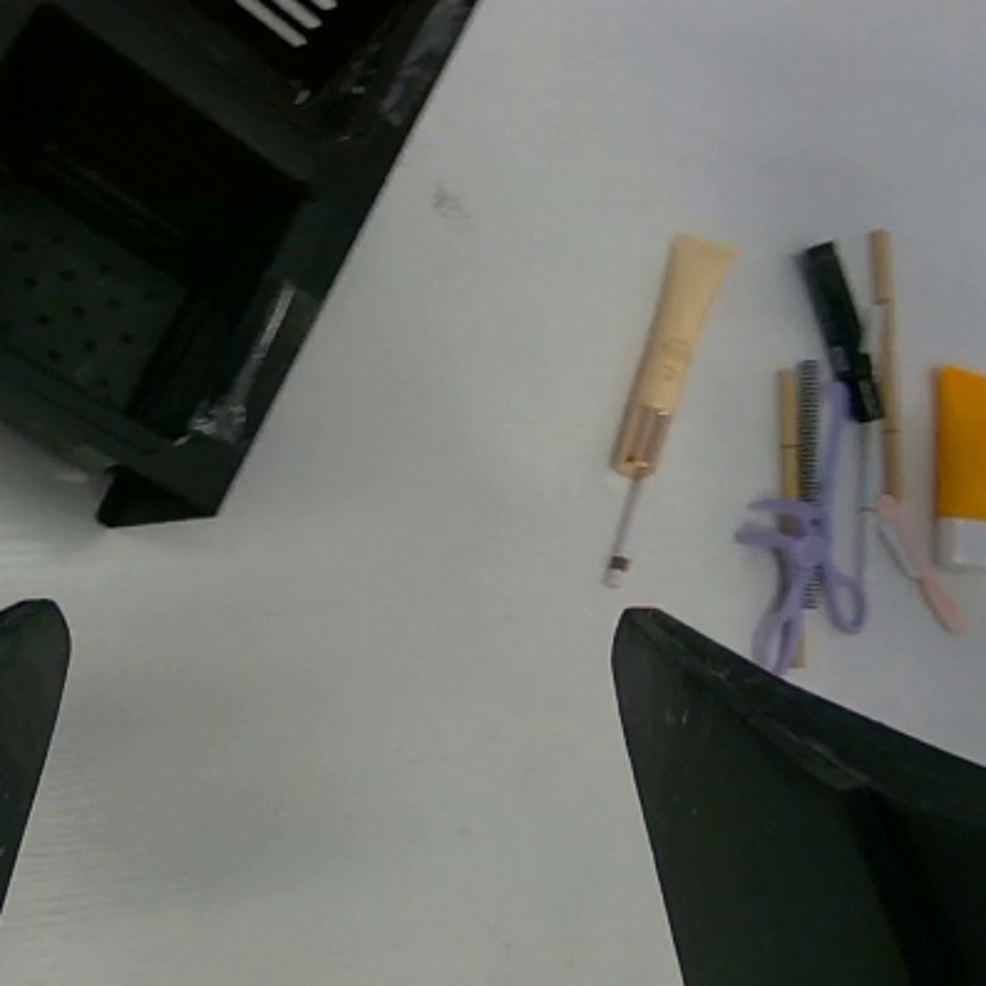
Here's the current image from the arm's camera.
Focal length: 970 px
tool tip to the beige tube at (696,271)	37.4 centimetres
